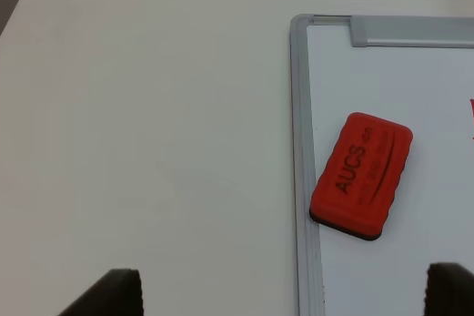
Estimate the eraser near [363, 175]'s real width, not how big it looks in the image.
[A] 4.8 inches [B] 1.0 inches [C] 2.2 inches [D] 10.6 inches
C
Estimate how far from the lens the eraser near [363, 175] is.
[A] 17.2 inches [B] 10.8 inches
A
